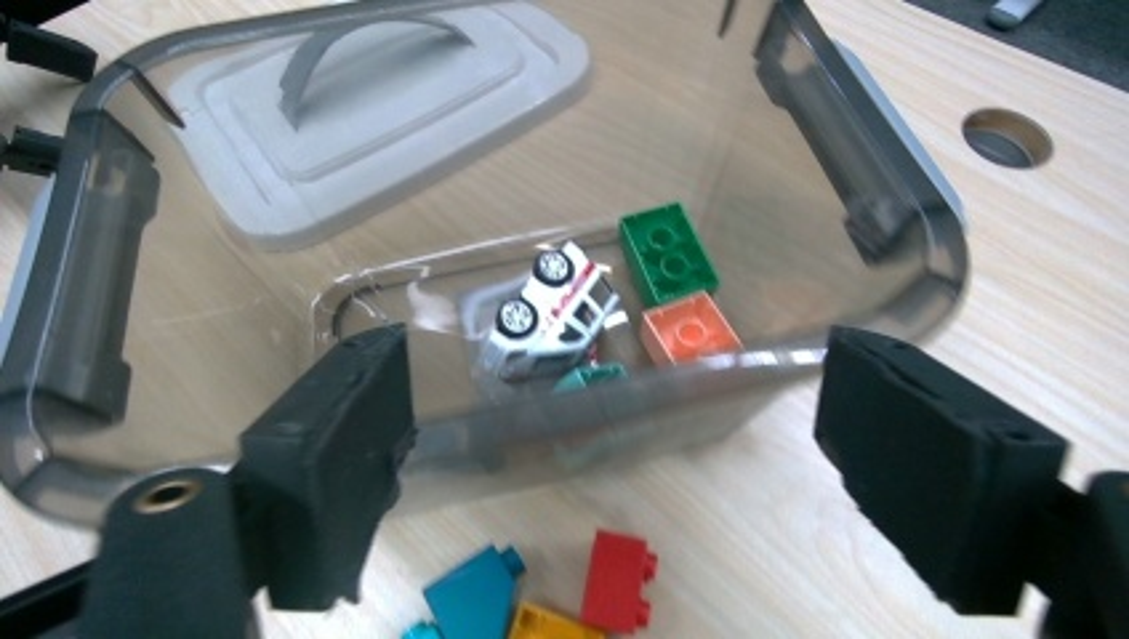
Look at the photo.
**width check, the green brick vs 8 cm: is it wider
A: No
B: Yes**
A

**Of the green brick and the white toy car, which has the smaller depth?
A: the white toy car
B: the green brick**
A

